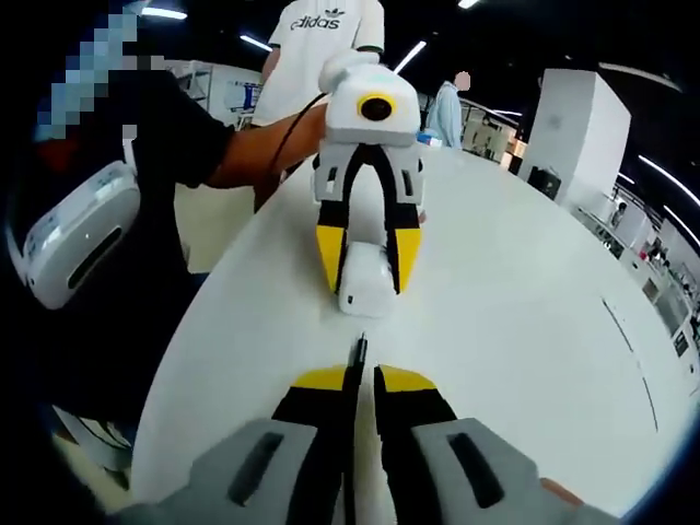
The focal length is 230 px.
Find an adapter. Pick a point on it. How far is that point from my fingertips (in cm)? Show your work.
Where the fingertips would meet: at (381, 360), depth: about 12.8 cm
Adapter: at (365, 282), depth: about 16.1 cm
Forward = object depth - fingertip depth = 16.1 - 12.8 = 3.3 cm
Right of the fingertips: about -0.9 cm
Down from the fingertips: about -4.4 cm
Straight-line distance = sqrt(forward^2 + right^2 + down^2) = sqrt(3.3^2 + (-0.9)^2 + (-4.4)^2) = 5.6 cm
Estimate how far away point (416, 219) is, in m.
0.177
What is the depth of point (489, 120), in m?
4.564
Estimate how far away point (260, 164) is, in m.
0.299
